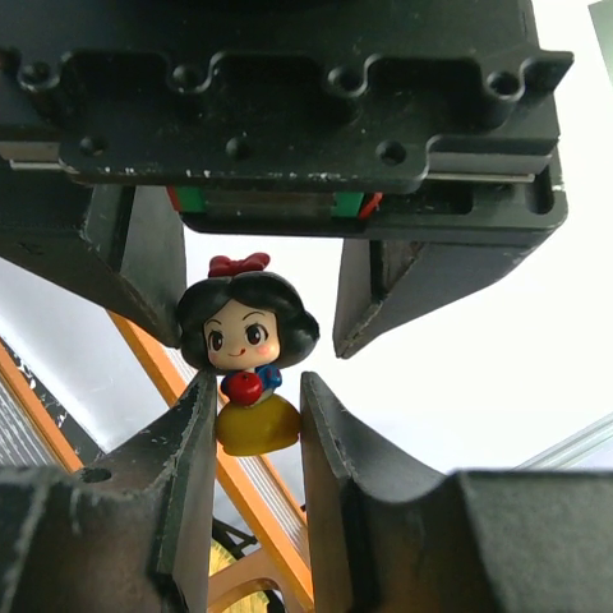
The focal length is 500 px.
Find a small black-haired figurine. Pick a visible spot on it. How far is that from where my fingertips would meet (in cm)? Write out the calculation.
Where the fingertips would meet: at (258, 377), depth ≈ 14.9 cm
Small black-haired figurine: at (247, 325), depth ≈ 13.4 cm
Ahead = object depth - fingertip depth = 13.4 - 14.9 = -1.5 cm
Right of the fingertips ≈ -0.3 cm
Down from the fingertips ≈ -1.6 cm
Total distance = √(ahead² + right² + down²) = √((-1.5)² + (-0.3)² + (-1.6)²) = 2.2 cm
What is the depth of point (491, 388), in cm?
80.5
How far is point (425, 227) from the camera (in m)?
0.076
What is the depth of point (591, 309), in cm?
77.3
